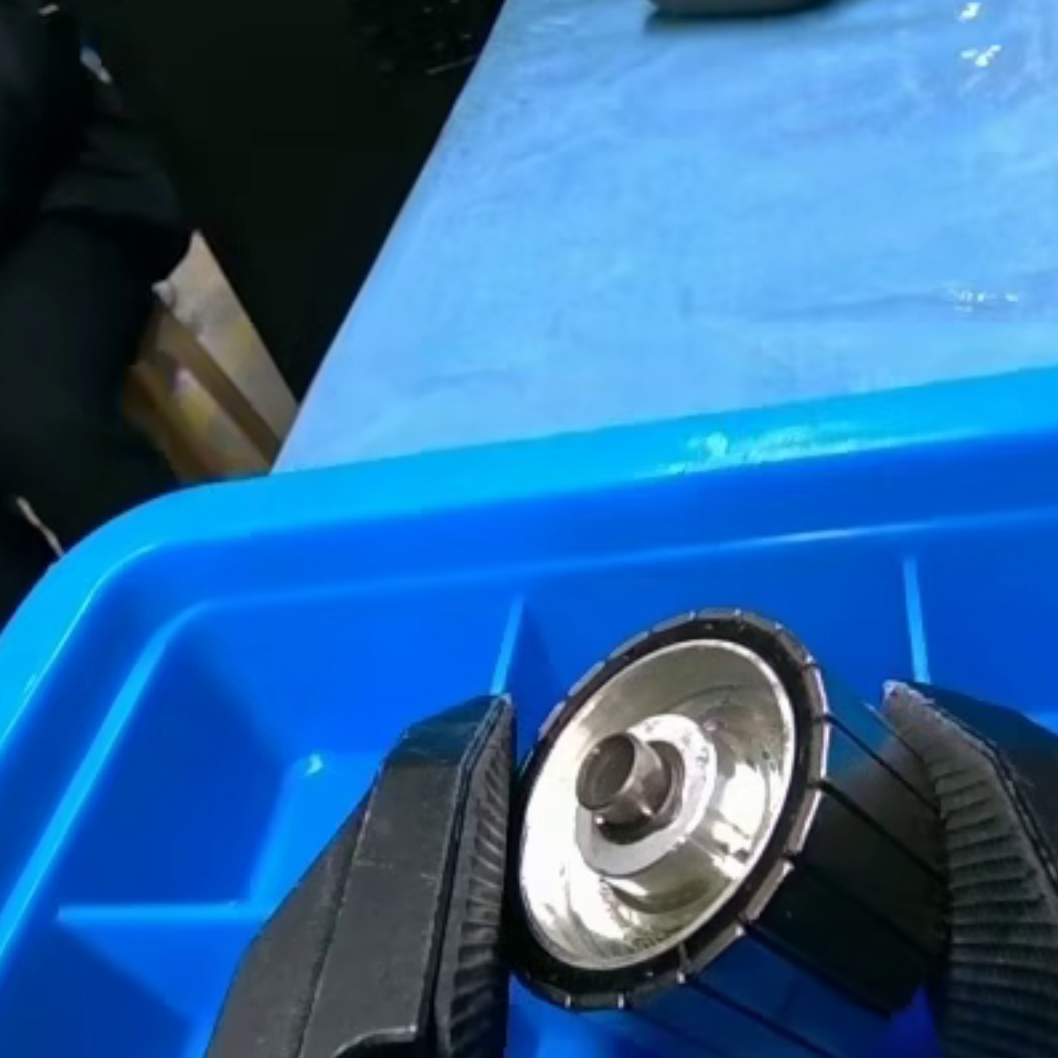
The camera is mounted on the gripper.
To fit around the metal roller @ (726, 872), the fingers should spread 3.8 cm.
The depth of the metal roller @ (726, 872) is 7.7 cm.
